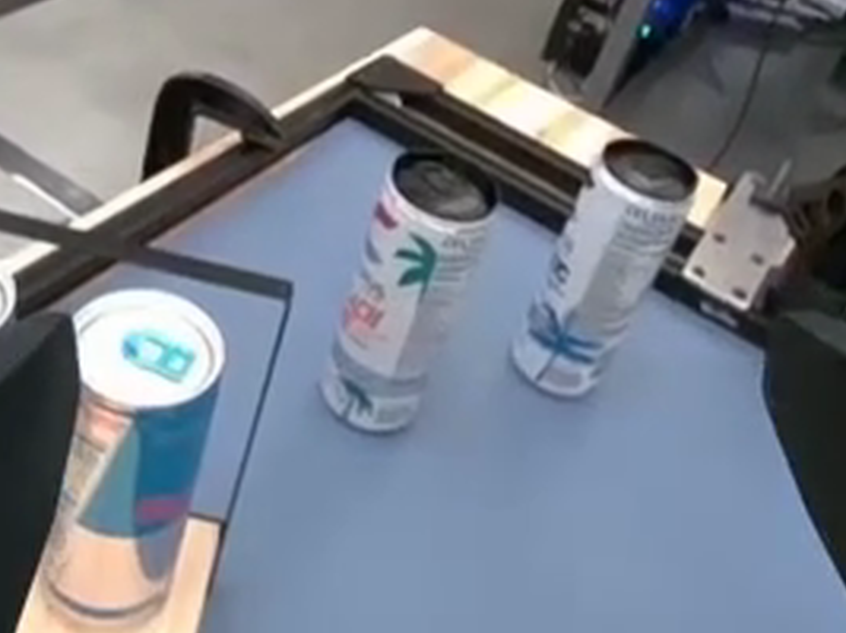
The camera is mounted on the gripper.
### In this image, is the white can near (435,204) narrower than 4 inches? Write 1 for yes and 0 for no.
1

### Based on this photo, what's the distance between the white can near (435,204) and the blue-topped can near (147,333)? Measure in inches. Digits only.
7.0

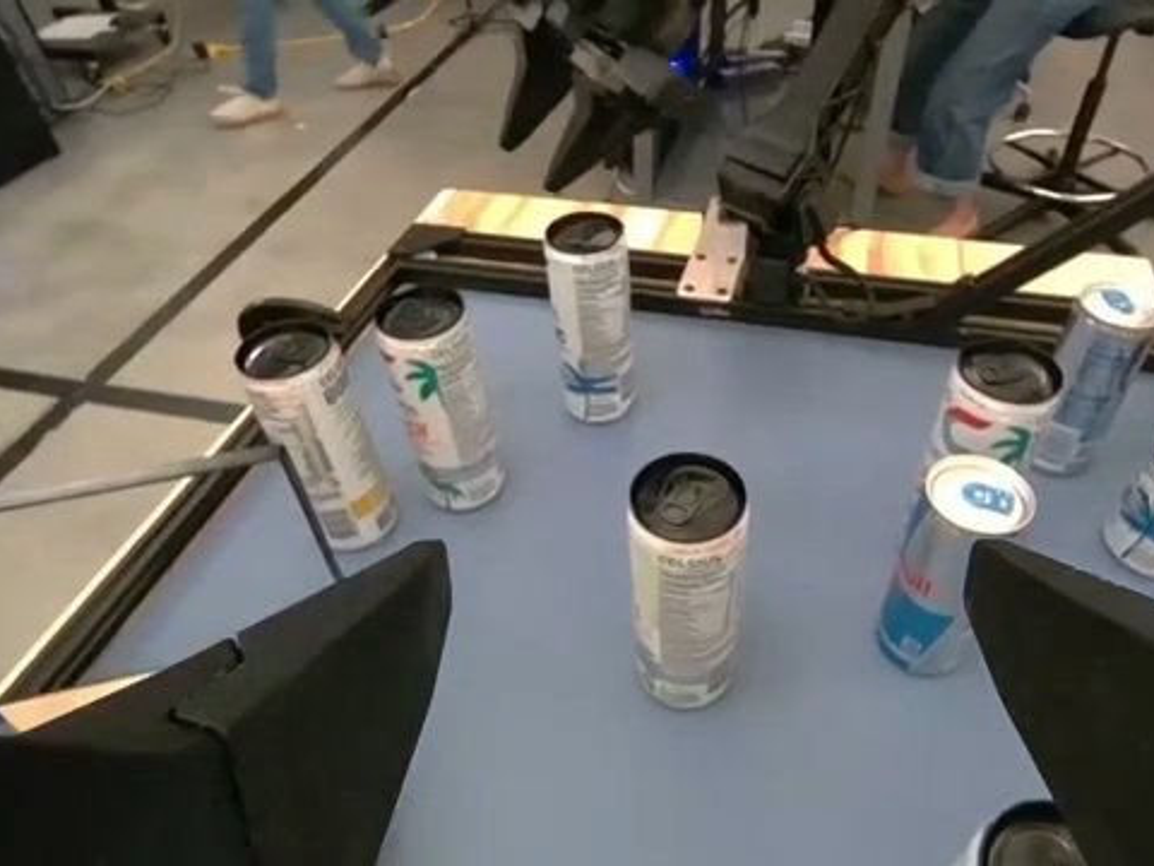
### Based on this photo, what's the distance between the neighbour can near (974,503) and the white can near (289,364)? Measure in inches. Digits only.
14.6

